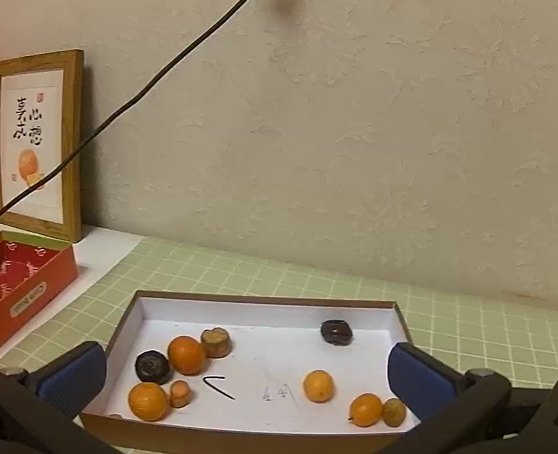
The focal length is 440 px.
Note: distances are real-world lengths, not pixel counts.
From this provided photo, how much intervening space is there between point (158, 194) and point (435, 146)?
1.539 ft

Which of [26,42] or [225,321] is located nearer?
[225,321]

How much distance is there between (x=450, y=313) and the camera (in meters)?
0.581

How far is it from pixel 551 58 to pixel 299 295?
0.497m

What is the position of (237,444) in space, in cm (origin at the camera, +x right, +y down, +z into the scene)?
(-3.5, 18.8, 34.3)

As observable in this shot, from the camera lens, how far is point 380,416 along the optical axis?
39.7 centimetres

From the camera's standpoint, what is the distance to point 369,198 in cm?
64.2

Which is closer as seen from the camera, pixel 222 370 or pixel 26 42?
pixel 222 370

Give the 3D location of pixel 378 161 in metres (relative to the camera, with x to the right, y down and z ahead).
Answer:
(0.146, -0.095, 0.617)

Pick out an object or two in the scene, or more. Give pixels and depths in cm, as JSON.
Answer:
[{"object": "shallow white-lined tray", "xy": [269, 306], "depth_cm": 52.9}]

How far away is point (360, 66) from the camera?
572 millimetres

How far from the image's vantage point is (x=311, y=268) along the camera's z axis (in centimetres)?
71.2

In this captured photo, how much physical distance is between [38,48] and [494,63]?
2.620 ft

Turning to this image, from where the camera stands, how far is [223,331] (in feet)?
1.618

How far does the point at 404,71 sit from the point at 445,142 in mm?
114

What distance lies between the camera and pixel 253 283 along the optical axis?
24.71 inches

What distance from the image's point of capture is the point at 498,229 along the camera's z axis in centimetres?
59.6

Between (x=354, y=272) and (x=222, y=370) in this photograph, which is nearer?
(x=222, y=370)
